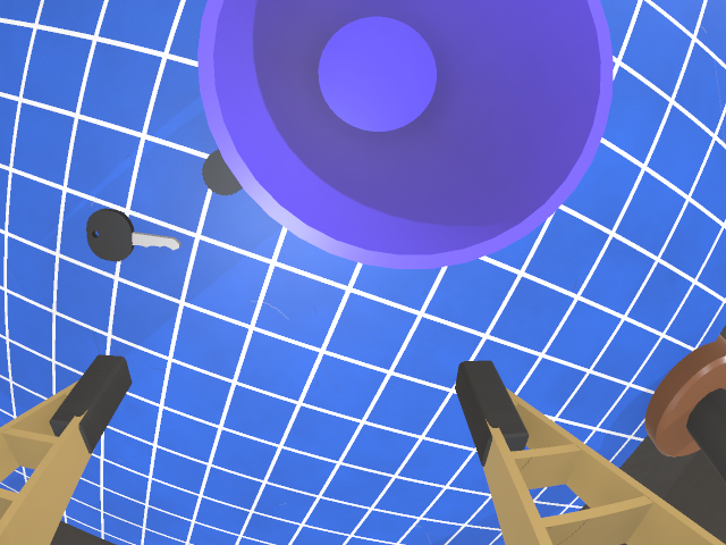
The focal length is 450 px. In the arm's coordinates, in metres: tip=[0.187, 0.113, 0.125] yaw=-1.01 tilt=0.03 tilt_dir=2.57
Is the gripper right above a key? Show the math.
Key: pixel (119, 235)
Going straight down, the gripper lands at: (319, 218)
Error right in the image ≈ -0.099 m
Error up in the image ≈ -0.007 m
Image right, in the arm's axes = (cos(yaw), sin(yaw)) = (cos(-1.01), sin(-1.01)) = (0.532, -0.847)
Image up, in the arm's axes = (-sin(yaw), cos(yaw)) = (0.847, 0.532)
Move = error right * image right + error up * image up = -0.099 * (0.532, -0.847) + (-0.007) * (0.847, 0.532) = (-0.059, 0.080) m
New position = tip + move = (0.187, 0.113) + (-0.059, 0.080) = (0.128, 0.193) m
Length of the move = sqrt((-0.059)^2 + 0.080^2) = 0.099 m
Lined up (within 0.02 m)? 0.099 >= 0.02, so no
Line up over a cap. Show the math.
Cap: pixel (219, 175)
Going straight down, the gripper lands at: (319, 218)
Error right in the image ≈ -0.039 m
Error up in the image ≈ 0.024 m
Image right, in the arm's axes = (cos(yaw), sin(yaw)) = (cos(-1.01), sin(-1.01)) = (0.532, -0.847)
Image up, in the arm's axes = (-sin(yaw), cos(yaw)) = (0.847, 0.532)
Move = error right * image right + error up * image up = -0.039 * (0.532, -0.847) + 0.024 * (0.847, 0.532) = (0.000, 0.046) m
New position = tip + move = (0.187, 0.113) + (0.000, 0.046) = (0.187, 0.159) m
Length of the move = sqrt(0.000^2 + 0.046^2) = 0.046 m
Lined up before the move (within 0.02 m)? 0.046 >= 0.02, so no
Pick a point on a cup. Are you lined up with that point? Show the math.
Cup: pixel (406, 117)
Going straight down, the gripper lands at: (319, 218)
Error right in the image ≈ 0.037 m
Error up in the image ≈ 0.046 m
Image right, in the arm's axes = (cos(yaw), sin(yaw)) = (cos(-1.01), sin(-1.01)) = (0.532, -0.847)
Image up, in the arm's axes = (-sin(yaw), cos(yaw)) = (0.847, 0.532)
Move = error right * image right + error up * image up = 0.037 * (0.532, -0.847) + 0.046 * (0.847, 0.532) = (0.059, -0.007) m
New position = tip + move = (0.187, 0.113) + (0.059, -0.007) = (0.246, 0.106) m
Length of the move = sqrt(0.059^2 + (-0.007)^2) = 0.059 m
Lined up (within 0.02 m)? 0.059 >= 0.02, so no
